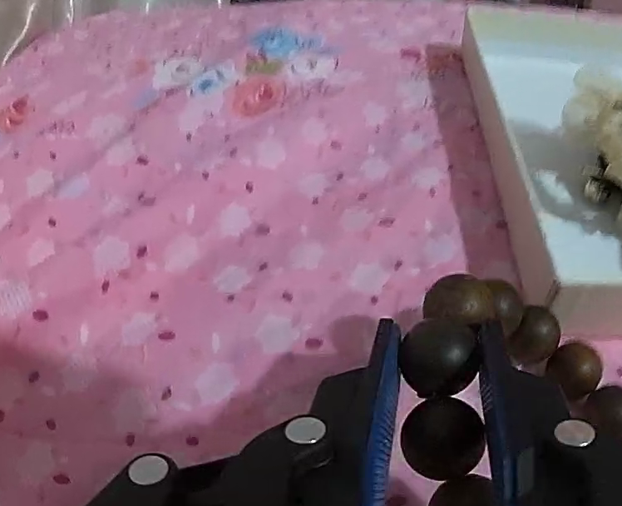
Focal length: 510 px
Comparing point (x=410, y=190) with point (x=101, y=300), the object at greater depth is point (x=410, y=190).
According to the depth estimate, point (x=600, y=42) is 11.9 inches from the camera.
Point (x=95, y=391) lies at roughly 6.4 inches from the camera.
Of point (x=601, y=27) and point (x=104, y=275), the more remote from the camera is point (x=601, y=27).
